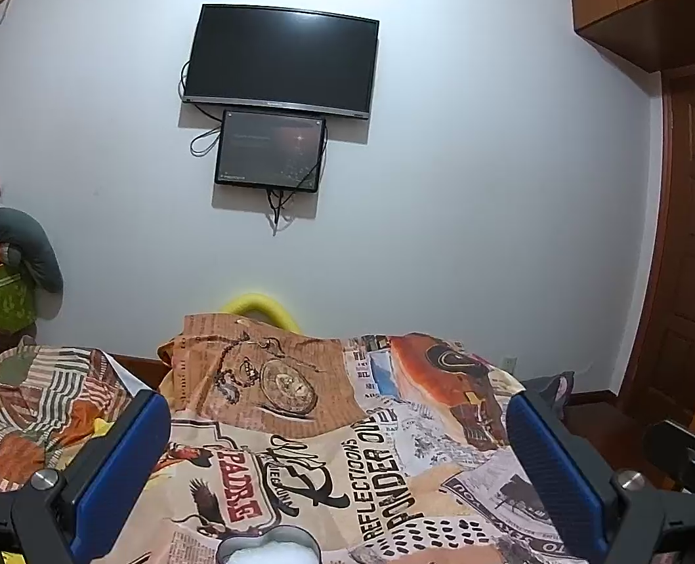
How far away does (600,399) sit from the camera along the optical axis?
205.1cm

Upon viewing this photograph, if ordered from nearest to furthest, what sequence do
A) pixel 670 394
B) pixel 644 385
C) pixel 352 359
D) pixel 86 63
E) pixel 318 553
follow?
1. pixel 318 553
2. pixel 352 359
3. pixel 86 63
4. pixel 670 394
5. pixel 644 385

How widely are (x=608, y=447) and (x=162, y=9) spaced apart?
114.52 inches

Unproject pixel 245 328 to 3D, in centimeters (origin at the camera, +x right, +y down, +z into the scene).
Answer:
(-22.9, 10.4, 88.2)

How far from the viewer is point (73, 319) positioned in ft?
4.934

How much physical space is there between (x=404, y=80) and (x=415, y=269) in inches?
31.79

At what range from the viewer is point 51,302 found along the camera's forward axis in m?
1.470

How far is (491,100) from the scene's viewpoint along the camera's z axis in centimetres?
160.7

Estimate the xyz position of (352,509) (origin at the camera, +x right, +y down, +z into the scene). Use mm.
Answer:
(7, 270, 424)

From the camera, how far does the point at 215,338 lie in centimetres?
78.3

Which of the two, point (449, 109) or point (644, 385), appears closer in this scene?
point (449, 109)

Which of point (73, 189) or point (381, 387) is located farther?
point (73, 189)

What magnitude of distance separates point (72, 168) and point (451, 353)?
1625 millimetres

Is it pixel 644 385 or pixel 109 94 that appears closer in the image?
pixel 109 94

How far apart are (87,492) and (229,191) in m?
1.565

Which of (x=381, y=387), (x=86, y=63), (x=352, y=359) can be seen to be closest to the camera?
(x=381, y=387)

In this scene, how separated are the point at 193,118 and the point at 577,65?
1893 mm

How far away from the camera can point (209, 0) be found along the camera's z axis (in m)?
1.332

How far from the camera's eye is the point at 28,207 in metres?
1.363

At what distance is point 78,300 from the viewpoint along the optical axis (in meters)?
1.492

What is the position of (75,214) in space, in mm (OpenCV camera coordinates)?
(-1158, -289, 1418)

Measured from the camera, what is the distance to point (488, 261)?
5.751 feet

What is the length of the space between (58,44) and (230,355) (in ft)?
5.597
